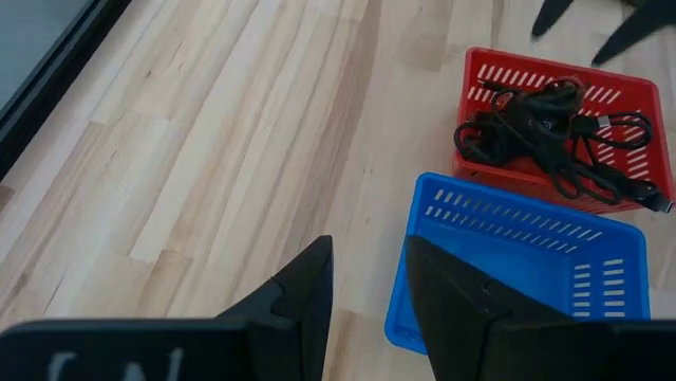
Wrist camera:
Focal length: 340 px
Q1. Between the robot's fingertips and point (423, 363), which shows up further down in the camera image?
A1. Point (423, 363).

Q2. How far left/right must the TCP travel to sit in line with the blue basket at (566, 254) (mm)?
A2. Right: 167 mm.

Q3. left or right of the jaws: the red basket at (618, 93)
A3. Right.

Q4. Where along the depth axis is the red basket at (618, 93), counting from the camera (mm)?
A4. Around 279 mm.

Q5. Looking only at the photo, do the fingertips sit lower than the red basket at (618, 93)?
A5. Yes.

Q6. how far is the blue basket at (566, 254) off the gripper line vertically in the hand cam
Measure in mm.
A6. Down: 81 mm.

